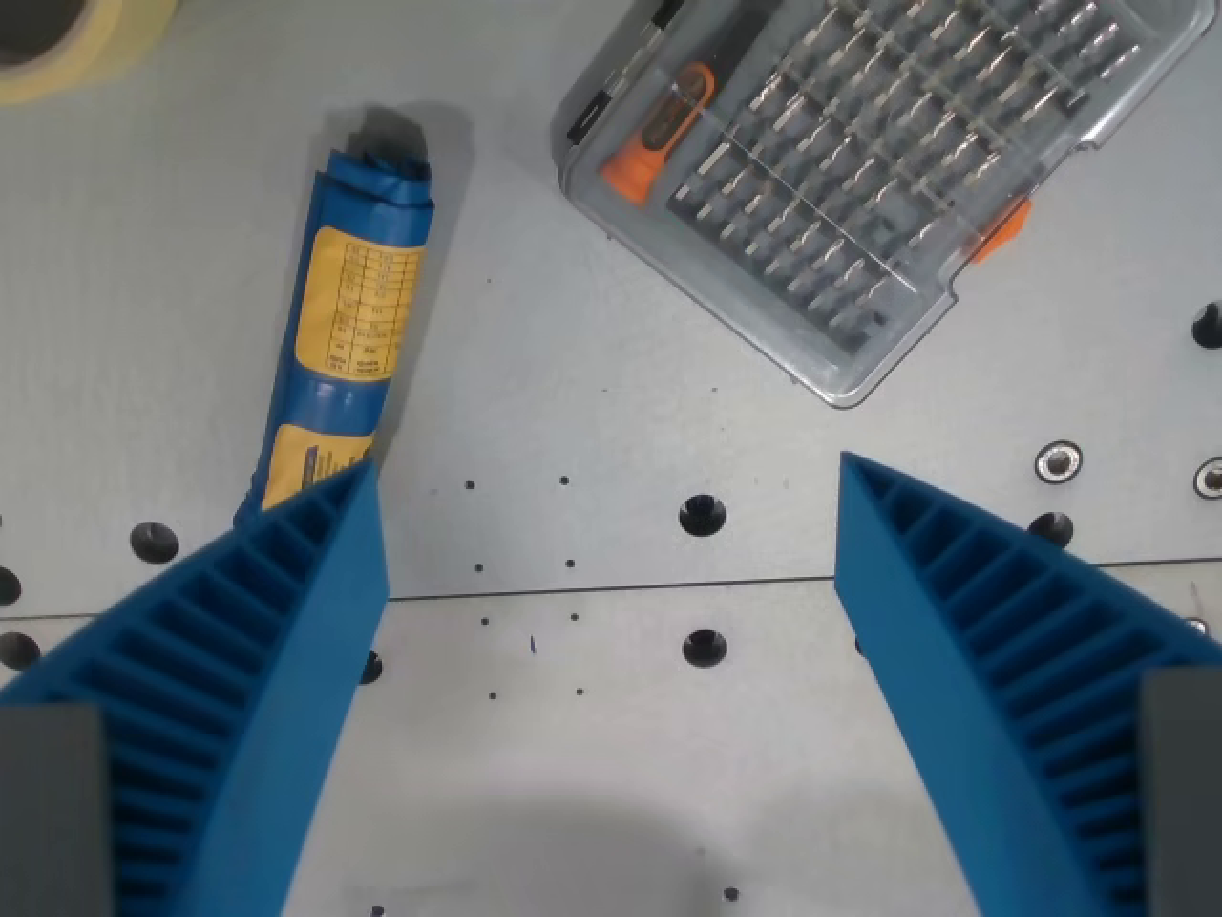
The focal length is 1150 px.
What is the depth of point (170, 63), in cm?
37.2
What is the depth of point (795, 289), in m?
0.39
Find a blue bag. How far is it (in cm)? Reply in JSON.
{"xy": [356, 316], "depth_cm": 37.9}
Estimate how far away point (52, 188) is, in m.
0.39
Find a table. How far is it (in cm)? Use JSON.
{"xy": [631, 383], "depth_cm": 42.3}
